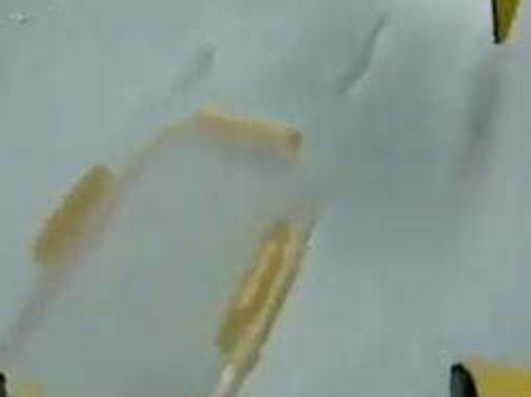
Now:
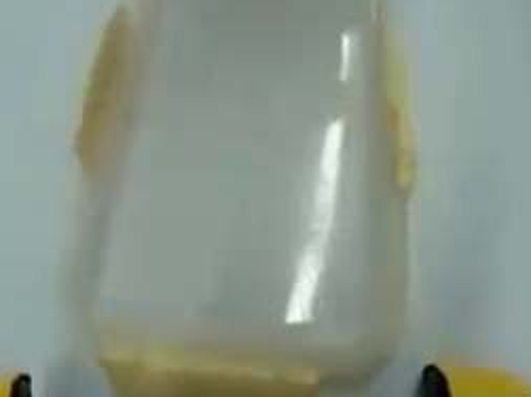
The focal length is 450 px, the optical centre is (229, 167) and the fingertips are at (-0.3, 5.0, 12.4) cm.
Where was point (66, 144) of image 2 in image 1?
[29, 244]
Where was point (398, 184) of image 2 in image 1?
[233, 357]
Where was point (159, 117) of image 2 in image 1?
[113, 245]
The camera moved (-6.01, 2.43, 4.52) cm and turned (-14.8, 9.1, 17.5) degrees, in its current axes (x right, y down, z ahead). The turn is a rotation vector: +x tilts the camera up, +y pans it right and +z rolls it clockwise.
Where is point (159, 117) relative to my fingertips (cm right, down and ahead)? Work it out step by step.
Same point in image 1: (113, 245)
Lens distortion: small
Without the rotation = (113, 245) rotated by (14.8, -9.1, -17.5) degrees = (50, 174)
Parallax in x = 50 − 159 = -109 px
Pixels from centre = 50 − 229 = -179 px
Depth = (focal length × move right − pixels from centre × move ahead) / parallax = (450 × (-6.01) − (-179) × 4.52) / (-109) = (-2704.5 − (-809.08)) / (-109) = -1895.42 / (-109) = 17.4 cm
Right of the camera = (x − centre x) × depth / focal length = (159 − 229) × 17.4 / 450 = -2.7 cm
Down from the camera = (y − centre y) × depth / focal length = (117 − 167) × 17.4 / 450 = -1.9 cm
Offset = (right, down, depth) − fingertips = (-2.7, -1.9, 17.4) − (-0.3, 5.0, 12.4) = (-2.4, -6.9, 5.0) cm
Between the fingers? no
